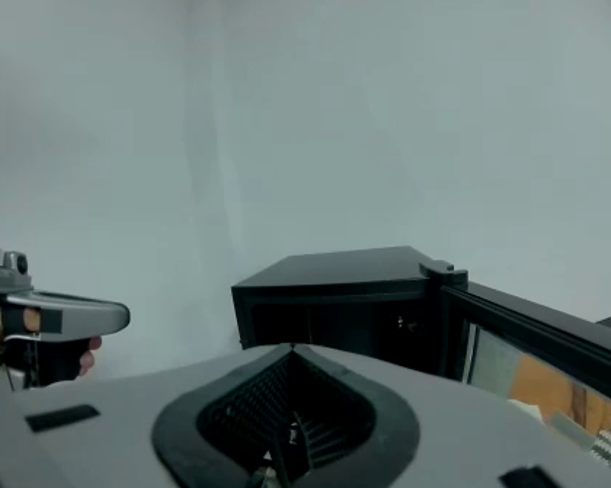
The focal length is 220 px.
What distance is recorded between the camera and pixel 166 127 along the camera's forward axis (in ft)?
2.038

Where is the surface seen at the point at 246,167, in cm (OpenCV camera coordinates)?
(-20.1, -26.3, 71.6)

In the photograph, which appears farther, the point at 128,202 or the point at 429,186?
the point at 429,186

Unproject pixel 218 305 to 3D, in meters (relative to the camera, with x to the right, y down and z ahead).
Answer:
(-0.311, 0.224, 0.745)

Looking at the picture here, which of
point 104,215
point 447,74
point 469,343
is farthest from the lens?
point 447,74

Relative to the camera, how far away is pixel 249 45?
2.131 feet

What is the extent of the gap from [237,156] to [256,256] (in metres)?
0.360

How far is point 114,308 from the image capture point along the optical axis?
5.67 inches

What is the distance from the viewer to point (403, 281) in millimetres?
317

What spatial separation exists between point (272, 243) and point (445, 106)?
2.296ft

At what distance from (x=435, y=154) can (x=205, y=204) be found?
2.466ft

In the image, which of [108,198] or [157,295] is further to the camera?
[157,295]

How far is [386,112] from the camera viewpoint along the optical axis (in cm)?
58.6

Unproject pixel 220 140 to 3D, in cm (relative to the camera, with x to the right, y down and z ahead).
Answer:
(-29.1, -35.9, 68.4)

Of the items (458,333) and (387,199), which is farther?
(387,199)

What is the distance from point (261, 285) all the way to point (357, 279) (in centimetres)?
16.6

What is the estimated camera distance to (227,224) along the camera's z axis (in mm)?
701

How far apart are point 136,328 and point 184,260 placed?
27.1 centimetres

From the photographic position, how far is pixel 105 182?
43.0cm

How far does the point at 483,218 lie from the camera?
556 mm

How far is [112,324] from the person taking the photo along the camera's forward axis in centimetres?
14.2

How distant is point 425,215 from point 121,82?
98.8 cm

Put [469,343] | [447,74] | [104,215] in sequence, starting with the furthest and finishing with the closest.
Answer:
1. [447,74]
2. [104,215]
3. [469,343]
